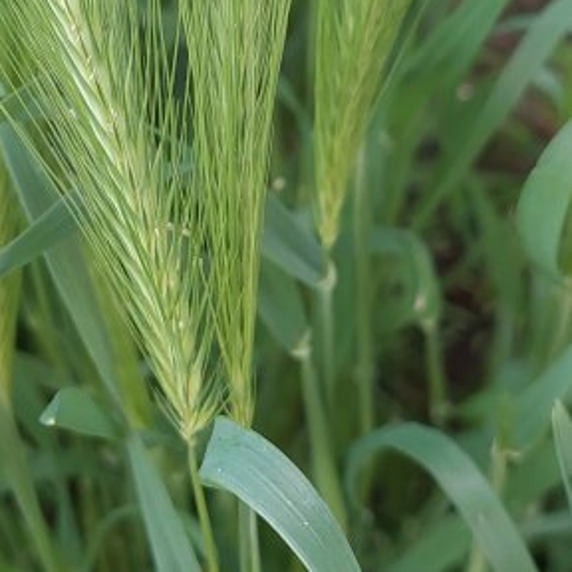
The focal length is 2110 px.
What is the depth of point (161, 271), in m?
0.259
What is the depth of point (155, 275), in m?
0.258
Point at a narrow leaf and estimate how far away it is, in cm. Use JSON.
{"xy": [30, 243], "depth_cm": 29.7}
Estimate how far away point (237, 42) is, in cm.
25.2
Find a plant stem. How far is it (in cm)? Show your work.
Pixel: (364, 300)
Edge pixels: (360, 153), (366, 433)
Apparent span = √((366 − 360)² + (433 − 153)²) = 280 px
True span ≈ 5.0 cm
Depth = focal length × true span / apparent span = 2110 × 5.0 / 280 = 37.7 cm
